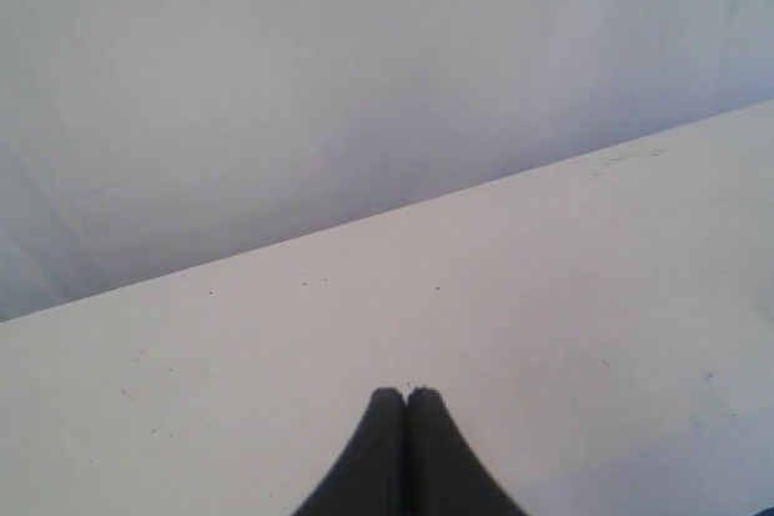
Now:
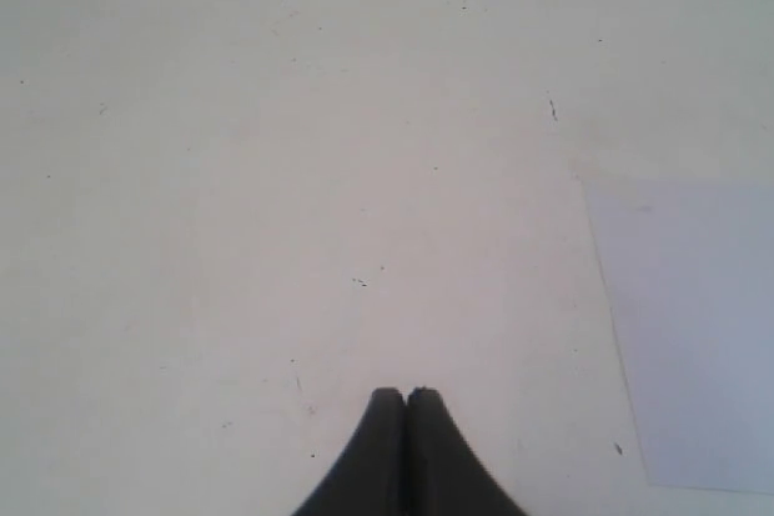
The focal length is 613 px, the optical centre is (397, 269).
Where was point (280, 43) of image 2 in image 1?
[143, 406]
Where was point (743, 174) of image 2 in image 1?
[605, 446]
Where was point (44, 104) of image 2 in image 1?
out of view
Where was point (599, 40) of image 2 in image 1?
[440, 288]
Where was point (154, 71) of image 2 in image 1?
[23, 506]
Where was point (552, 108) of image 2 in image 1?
hidden
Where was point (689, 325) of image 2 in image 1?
out of view
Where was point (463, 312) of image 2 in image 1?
out of view
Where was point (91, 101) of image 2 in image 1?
out of view
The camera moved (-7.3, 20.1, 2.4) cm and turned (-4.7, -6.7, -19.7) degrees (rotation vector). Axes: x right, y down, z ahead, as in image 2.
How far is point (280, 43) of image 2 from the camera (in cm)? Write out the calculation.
Match in image 1: (143, 406)
Lens distortion: small
With the camera's turn undone = (143, 406) rotated by (4.7, 6.7, 19.7) degrees = (203, 274)
Shift in y = 274 − 43 = 231 px
Pixels from centre = 274 − 269 = 5 px
Depth = (focal length × move down − pixels from centre × move ahead) ÷ shift = (613 × 20.1 − 5 × 2.4) ÷ 231 = (12321.3 − 12) ÷ 231 = 12309.3 ÷ 231 = 53.3 cm
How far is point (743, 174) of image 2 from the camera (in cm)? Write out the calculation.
Match in image 1: (605, 446)
Lens distortion: small
With the camera's turn undone = (605, 446) rotated by (4.7, 6.7, 19.7) degrees = (615, 472)
Shift in y = 472 − 174 = 298 px
Pixels from centre = 472 − 269 = 203 px
Depth = (focal length × move down − pixels from centre × move ahead) ÷ shift = (613 × 20.1 − 203 × 2.4) ÷ 298 = (12321.3 − 487.2) ÷ 298 = 11834.1 ÷ 298 = 39.7 cm
